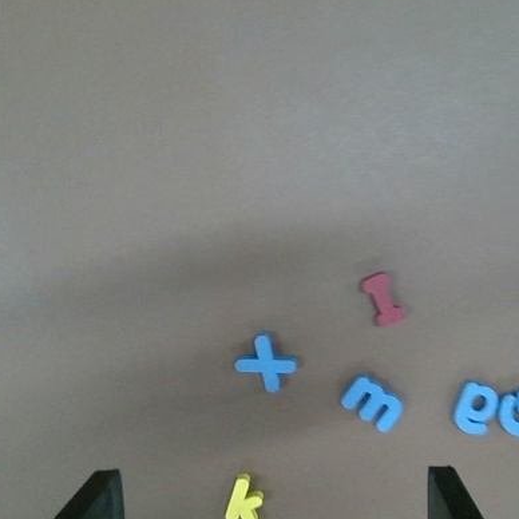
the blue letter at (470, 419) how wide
0.023 metres

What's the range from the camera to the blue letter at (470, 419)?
0.332 metres

